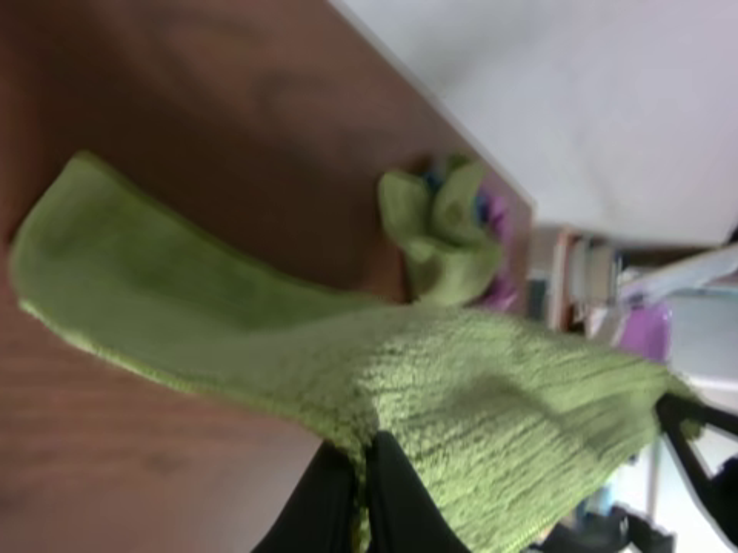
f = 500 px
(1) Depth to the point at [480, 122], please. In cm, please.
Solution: Approx. 68.1 centimetres.
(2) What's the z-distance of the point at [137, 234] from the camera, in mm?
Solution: Approx. 264 millimetres.
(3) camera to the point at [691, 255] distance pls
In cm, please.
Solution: Approx. 148.7 centimetres.
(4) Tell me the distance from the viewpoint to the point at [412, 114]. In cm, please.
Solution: Approx. 53.9 centimetres.
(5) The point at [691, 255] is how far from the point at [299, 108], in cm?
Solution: Approx. 149.4 centimetres.
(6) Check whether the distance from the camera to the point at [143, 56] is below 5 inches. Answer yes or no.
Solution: No.
